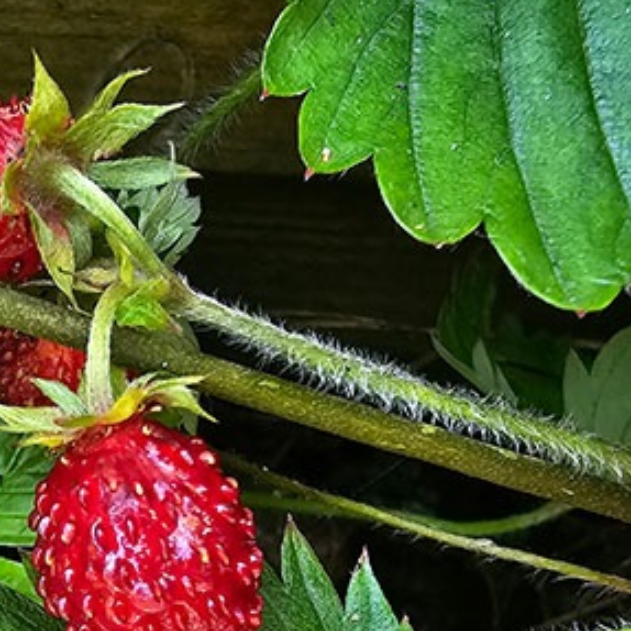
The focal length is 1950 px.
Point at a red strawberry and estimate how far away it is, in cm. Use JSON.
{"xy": [148, 557], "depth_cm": 11.0}
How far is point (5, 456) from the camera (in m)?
0.135
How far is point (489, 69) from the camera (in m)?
0.115
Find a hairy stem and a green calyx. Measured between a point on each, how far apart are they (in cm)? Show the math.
Hairy stem: at (130, 350), depth ≈ 11.8 cm
Green calyx: at (73, 176), depth ≈ 11.2 cm
Gap in the image plane ≈ 1.0 cm
Depth gap = 11.8 − 11.2 = 0.6 cm
Straight-line distance = √(gap in the image plane² + depth gap²) = √(1.0² + 0.6²) = 1.2 cm
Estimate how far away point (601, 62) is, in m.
0.114
